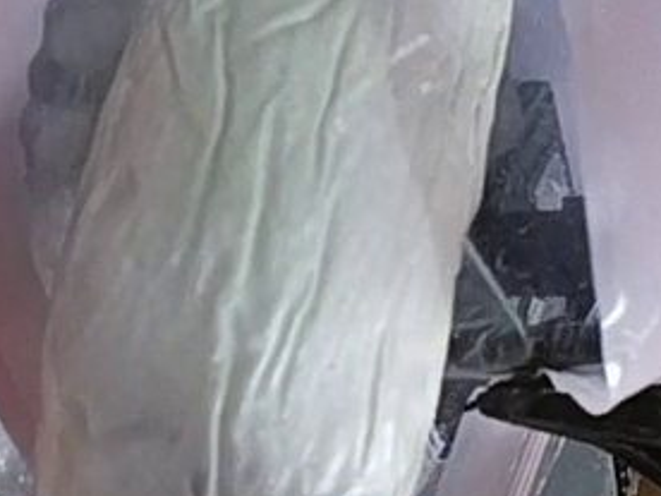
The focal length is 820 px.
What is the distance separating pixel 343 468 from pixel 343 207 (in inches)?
1.06

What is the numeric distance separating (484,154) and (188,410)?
4.5cm

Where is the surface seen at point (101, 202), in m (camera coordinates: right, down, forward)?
(-0.024, -0.005, 0.085)

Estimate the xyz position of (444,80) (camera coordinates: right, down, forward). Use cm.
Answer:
(1.3, -1.8, 8.9)

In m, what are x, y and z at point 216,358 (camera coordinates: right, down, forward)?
(-0.011, 0.011, 0.081)

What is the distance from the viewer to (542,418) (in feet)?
0.345

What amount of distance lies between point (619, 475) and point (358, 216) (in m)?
0.998

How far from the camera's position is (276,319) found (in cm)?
8.1

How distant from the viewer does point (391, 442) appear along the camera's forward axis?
87 mm

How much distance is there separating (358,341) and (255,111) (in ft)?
0.084

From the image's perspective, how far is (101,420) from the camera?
0.083m

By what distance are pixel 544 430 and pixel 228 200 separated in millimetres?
57

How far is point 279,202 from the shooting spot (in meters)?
0.082

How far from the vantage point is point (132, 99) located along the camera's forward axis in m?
0.086

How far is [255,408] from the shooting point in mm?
81

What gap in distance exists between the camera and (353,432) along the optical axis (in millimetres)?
84

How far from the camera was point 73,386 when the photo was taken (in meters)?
0.084

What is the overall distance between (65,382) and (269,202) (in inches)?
1.17
